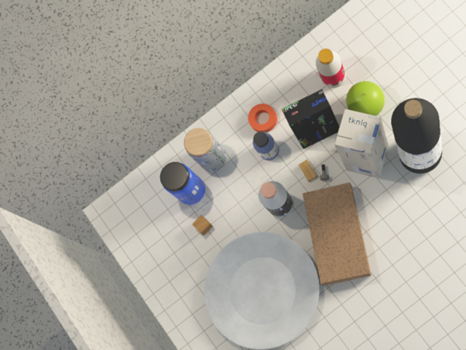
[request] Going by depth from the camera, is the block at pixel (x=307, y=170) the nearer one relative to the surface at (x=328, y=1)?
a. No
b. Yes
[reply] b. Yes
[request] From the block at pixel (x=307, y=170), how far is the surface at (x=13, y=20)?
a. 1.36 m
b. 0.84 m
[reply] a. 1.36 m
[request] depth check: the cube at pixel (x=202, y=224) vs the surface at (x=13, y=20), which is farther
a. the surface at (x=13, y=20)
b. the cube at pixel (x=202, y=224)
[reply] a. the surface at (x=13, y=20)
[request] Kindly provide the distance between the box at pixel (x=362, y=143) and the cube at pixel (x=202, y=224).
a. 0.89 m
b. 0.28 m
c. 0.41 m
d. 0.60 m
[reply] c. 0.41 m
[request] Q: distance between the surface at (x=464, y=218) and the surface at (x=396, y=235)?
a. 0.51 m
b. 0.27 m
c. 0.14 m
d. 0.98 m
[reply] c. 0.14 m
